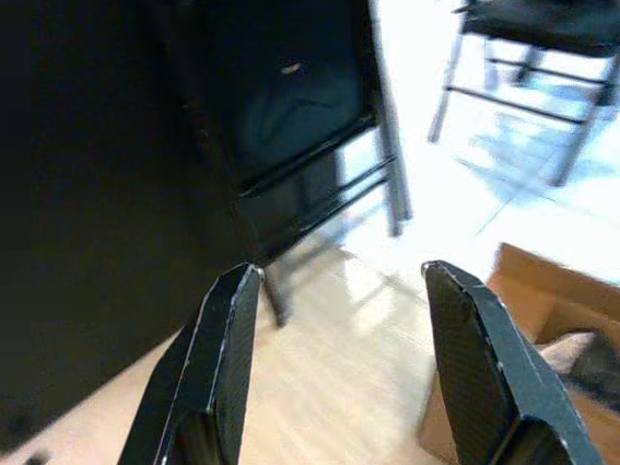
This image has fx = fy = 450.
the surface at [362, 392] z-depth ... 86.6 centimeters
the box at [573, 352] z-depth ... 58.5 centimeters
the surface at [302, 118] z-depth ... 85.4 centimeters
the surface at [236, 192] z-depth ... 79.1 centimeters
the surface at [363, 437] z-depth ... 81.6 centimeters
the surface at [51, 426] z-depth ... 91.5 centimeters
